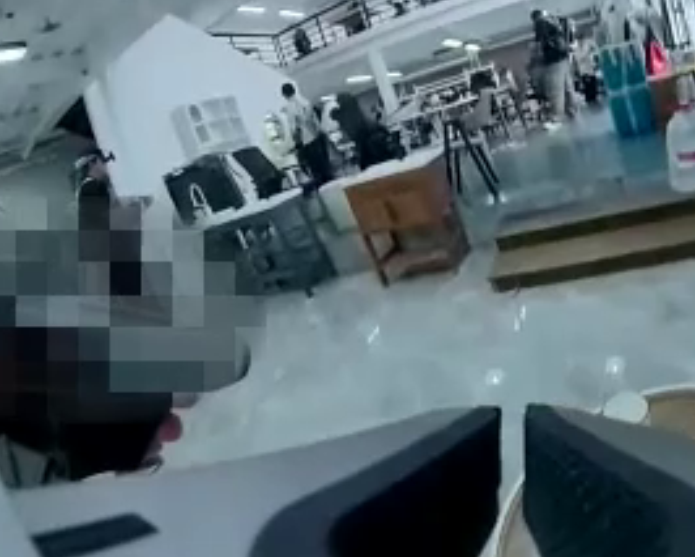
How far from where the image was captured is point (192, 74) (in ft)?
18.087

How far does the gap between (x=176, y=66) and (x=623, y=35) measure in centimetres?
666.1

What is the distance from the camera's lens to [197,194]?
387.6 centimetres

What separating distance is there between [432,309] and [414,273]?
24.76 inches

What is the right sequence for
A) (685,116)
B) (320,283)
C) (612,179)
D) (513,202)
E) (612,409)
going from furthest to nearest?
1. (320,283)
2. (513,202)
3. (612,179)
4. (685,116)
5. (612,409)

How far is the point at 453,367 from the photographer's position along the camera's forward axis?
1.742 m

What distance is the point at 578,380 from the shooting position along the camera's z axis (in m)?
1.280

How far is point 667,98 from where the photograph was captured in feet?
8.499

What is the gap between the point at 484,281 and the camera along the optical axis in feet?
7.543

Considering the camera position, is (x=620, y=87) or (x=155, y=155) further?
(x=155, y=155)

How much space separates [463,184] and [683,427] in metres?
3.005

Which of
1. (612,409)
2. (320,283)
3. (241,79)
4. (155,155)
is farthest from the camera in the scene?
(241,79)

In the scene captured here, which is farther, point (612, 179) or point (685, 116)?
point (612, 179)

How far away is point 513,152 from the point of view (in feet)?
13.235

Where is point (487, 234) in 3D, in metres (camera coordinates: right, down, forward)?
(0.944, -0.299, 2.624)

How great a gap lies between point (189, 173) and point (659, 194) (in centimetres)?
411.2

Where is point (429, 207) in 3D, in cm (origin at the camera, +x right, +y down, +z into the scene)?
(49.3, -43.7, 243.3)

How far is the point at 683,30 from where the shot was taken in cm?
299.7

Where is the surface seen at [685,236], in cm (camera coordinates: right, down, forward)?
(165.1, -16.5, 147.2)

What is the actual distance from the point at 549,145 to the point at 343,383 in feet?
11.094

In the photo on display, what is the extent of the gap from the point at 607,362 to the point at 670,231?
3.130 feet

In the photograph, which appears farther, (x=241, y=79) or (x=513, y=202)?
(x=241, y=79)

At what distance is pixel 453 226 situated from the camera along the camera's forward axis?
8.671 feet
